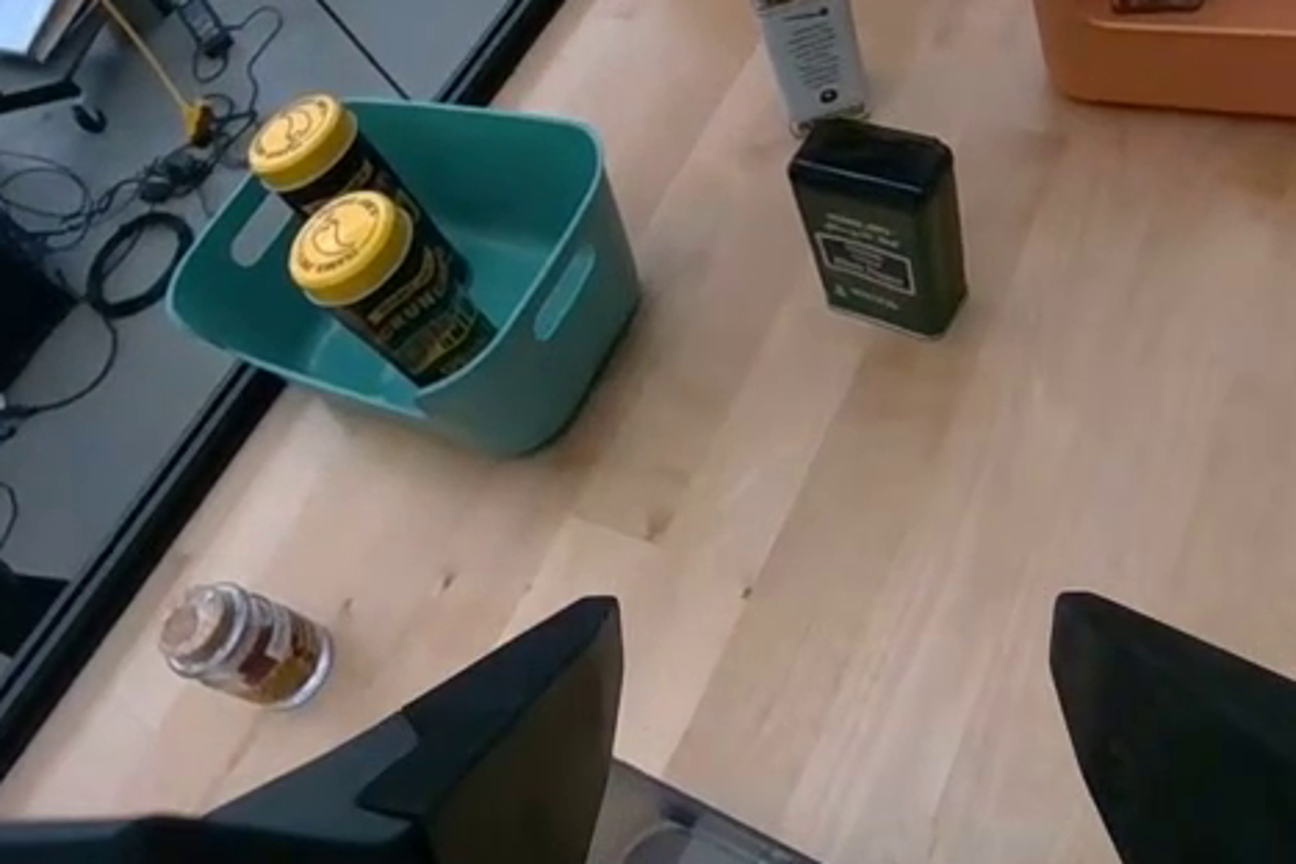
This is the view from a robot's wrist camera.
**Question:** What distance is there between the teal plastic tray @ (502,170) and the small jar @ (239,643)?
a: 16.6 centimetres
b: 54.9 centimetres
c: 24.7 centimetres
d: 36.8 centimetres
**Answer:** c

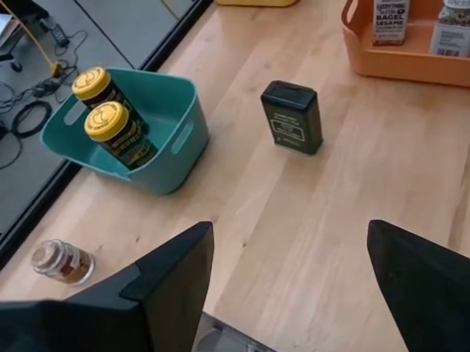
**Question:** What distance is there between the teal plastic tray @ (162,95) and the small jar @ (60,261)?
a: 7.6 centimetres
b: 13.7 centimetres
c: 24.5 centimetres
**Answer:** c

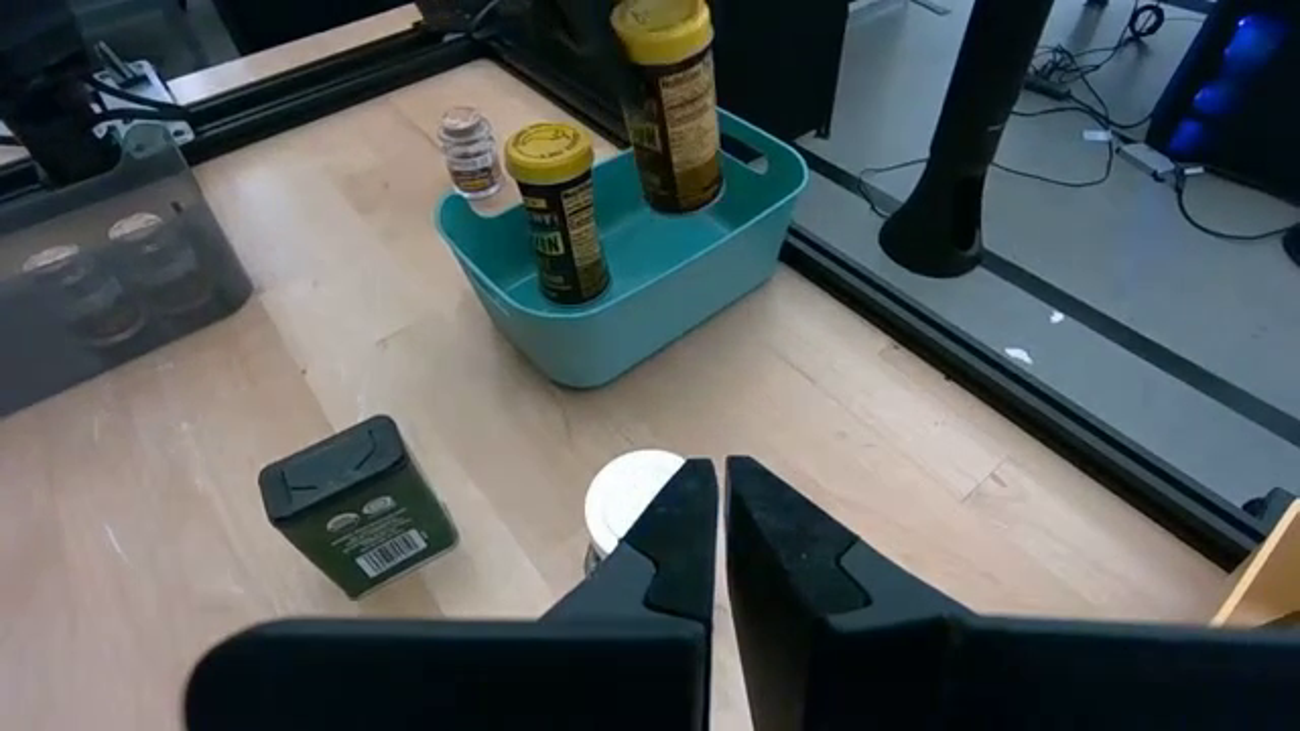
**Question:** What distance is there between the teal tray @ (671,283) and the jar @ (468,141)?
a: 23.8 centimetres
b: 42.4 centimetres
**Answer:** a

